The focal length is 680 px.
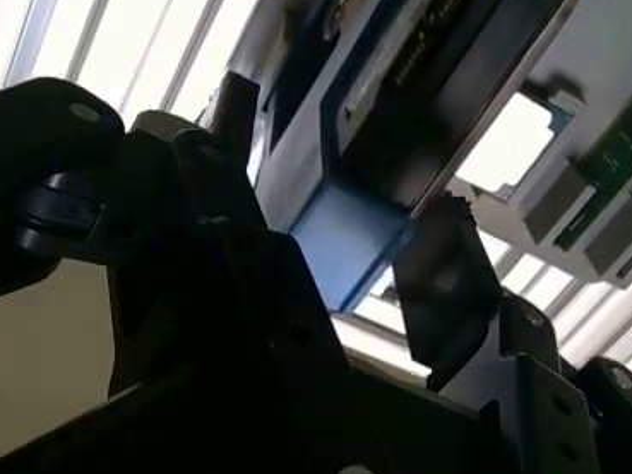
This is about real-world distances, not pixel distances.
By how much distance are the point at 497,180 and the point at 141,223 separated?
0.684 ft

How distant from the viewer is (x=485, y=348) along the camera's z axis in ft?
0.384

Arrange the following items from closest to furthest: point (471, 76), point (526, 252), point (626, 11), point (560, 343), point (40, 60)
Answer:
point (471, 76), point (626, 11), point (40, 60), point (526, 252), point (560, 343)

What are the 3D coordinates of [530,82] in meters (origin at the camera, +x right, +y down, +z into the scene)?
(0.086, -0.062, 0.270)

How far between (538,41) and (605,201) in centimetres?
18.2

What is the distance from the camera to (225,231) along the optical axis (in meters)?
0.094

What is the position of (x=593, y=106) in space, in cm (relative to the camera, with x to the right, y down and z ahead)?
(11.4, -5.4, 27.6)

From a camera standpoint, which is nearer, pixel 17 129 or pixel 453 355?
pixel 17 129

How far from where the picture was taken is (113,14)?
10.46 inches

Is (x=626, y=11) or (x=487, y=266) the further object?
(x=626, y=11)

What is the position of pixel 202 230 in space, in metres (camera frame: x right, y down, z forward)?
(-0.016, -0.001, 0.095)

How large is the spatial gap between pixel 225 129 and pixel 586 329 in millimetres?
286

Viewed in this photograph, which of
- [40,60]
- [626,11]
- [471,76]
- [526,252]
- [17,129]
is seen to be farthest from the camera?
[526,252]

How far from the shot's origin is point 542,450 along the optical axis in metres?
0.085

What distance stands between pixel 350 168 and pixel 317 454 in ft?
0.234

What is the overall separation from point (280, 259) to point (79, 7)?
0.214 m

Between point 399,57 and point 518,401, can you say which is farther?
point 399,57

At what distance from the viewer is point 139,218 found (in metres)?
0.106

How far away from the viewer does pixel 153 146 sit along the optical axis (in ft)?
0.373

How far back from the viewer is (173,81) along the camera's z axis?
0.282 meters

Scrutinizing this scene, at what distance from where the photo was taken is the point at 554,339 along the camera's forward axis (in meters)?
0.122

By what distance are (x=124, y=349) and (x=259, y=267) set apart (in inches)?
1.04

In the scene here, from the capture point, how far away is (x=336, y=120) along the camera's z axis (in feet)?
0.465
